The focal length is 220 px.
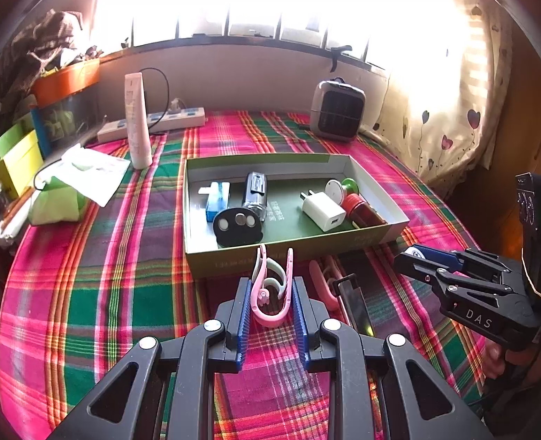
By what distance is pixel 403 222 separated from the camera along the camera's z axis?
21.2 cm

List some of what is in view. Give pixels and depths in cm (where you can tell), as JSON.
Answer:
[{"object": "spool", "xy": [341, 188], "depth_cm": 24.3}, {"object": "white charger", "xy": [324, 211], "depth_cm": 22.3}, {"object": "white tube", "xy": [137, 122], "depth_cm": 23.0}, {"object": "curtain", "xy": [451, 106]}, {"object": "black case", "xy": [255, 195], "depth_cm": 22.4}, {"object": "power strip", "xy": [155, 124], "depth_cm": 37.3}]

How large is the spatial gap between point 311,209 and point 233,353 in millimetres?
188

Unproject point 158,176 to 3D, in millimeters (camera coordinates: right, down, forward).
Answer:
(-156, -62, 266)

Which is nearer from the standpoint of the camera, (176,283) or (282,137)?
(176,283)

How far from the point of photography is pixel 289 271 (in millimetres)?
120

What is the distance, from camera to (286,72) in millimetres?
503

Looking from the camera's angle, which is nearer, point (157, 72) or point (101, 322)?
point (101, 322)

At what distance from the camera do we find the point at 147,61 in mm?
403

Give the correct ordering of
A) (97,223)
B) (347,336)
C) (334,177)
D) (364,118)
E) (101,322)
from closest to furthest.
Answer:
(347,336) < (101,322) < (97,223) < (334,177) < (364,118)

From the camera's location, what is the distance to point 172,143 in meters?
0.344

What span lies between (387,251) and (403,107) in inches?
22.67

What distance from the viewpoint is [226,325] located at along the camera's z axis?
78 millimetres

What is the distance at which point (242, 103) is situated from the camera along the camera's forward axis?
21.44 inches

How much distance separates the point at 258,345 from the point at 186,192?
16.4 centimetres

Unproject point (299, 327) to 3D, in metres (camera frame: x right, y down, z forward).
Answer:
(0.012, 0.045, 0.081)

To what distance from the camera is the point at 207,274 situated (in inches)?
6.61

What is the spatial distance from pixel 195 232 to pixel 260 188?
8.4cm
